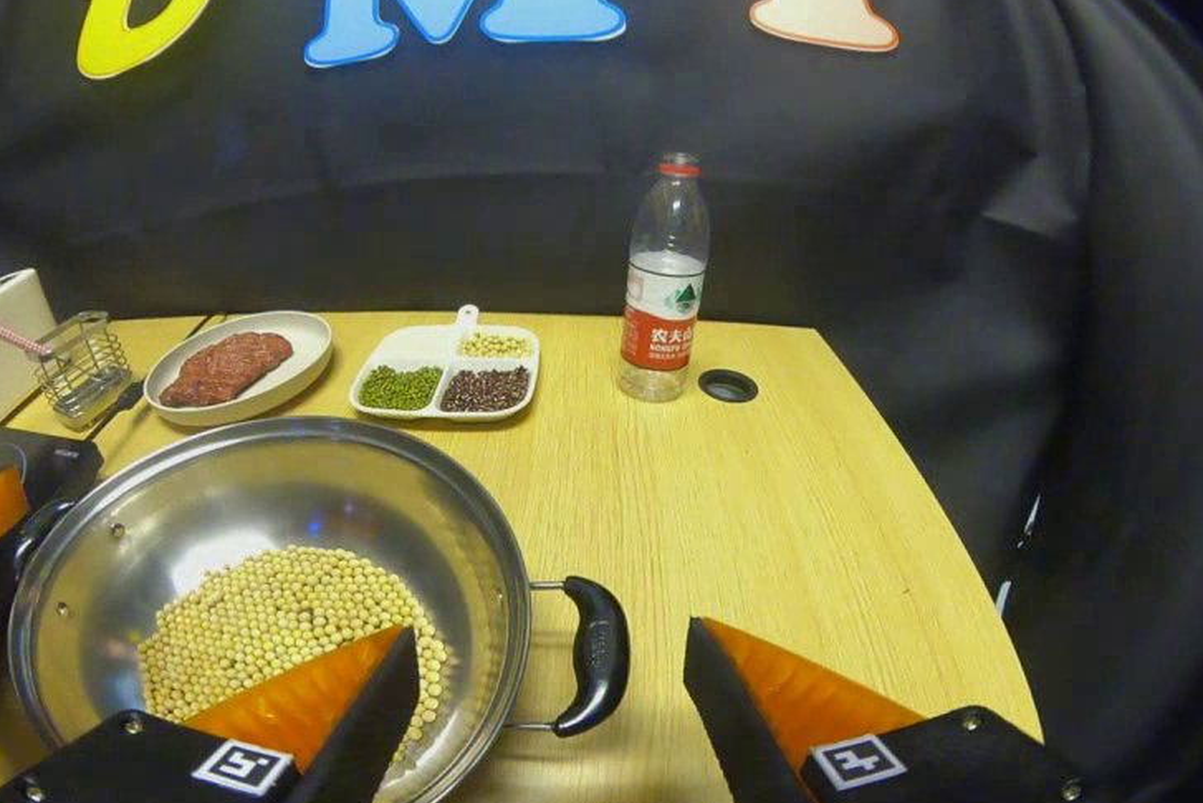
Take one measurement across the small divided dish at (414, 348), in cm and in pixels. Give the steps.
Actual size ~ 15.9 cm
Edge pixels: (364, 364), (538, 364)
Size in the image = 538 - 364 = 174 px
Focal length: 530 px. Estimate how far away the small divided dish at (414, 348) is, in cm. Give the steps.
Distance from the camera = focal length * actual size / size in the image = 530 * 15.9 / 174 = 48.4 cm
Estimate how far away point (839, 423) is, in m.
0.403
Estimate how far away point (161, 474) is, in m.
0.259
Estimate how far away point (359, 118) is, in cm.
45.3
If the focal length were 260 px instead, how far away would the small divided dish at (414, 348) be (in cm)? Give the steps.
Distance from the camera = focal length * actual size / size in the image = 260 * 15.9 / 174 = 23.8 cm
